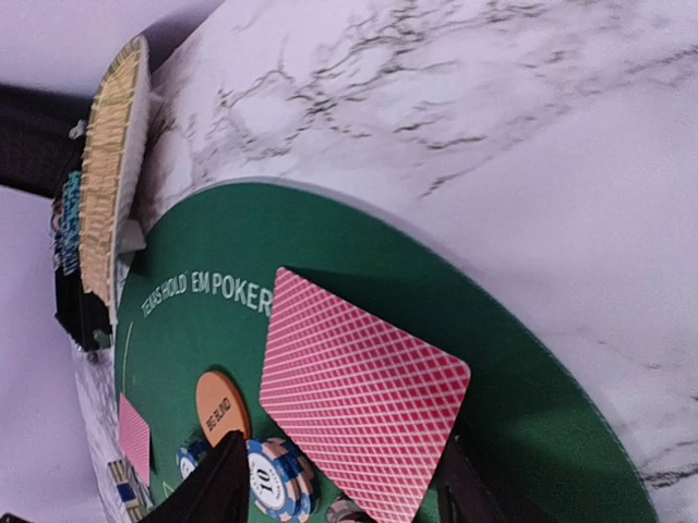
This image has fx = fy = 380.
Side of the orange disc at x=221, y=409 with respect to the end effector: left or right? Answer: Left
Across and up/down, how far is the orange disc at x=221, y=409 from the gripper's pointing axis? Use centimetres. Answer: Left: 6.0cm, then down: 5.6cm
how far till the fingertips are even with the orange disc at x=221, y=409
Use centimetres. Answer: 6.1cm
